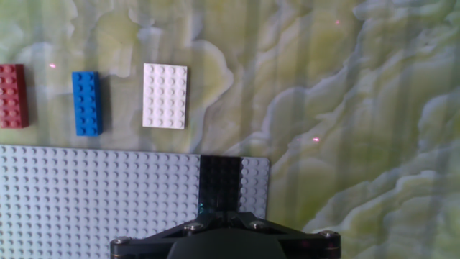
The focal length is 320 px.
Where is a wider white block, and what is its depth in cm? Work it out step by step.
Location: (165, 76)
Opposite edges: (163, 127), (165, 65)
Apparent span = √((165 − 163)² + (127 − 65)²) = 62 px
Real span ≈ 4.8 cm
Distance = focal length × real span / apparent span = 320 × 4.8 / 62 = 24.8 cm
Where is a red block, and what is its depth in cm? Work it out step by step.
Location: (13, 94)
Opposite edges: (14, 65), (14, 128)
Apparent span = 128 − 65 = 63 px
Real span ≈ 4.7 cm
Distance = focal length × real span / apparent span = 320 × 4.7 / 63 = 23.9 cm
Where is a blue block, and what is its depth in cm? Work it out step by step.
Location: (85, 79)
Opposite edges: (85, 72), (90, 135)
Apparent span = √((90 − 85)² + (135 − 72)²) = 63 px
Real span ≈ 4.7 cm
Distance = focal length × real span / apparent span = 320 × 4.7 / 63 = 23.9 cm
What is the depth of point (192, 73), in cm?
24.8
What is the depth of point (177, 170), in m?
0.259
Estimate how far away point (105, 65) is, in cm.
24.6
